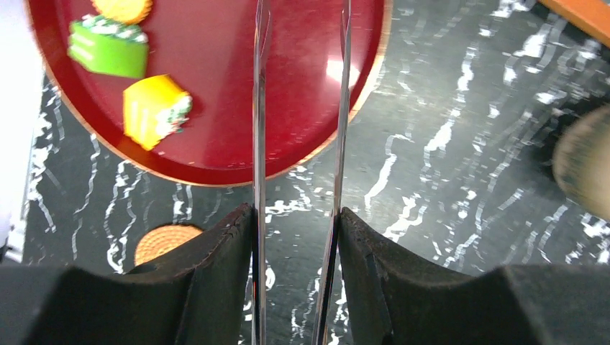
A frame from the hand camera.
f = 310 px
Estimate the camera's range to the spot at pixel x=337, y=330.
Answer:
about 365 mm
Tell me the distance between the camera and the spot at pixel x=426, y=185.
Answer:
about 311 mm
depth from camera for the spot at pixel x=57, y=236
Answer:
about 349 mm
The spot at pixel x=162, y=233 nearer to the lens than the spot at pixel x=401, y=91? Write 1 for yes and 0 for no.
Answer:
0
